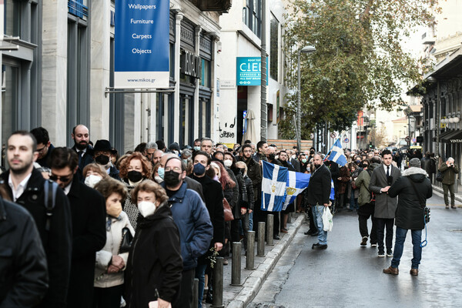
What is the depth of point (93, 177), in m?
6.750
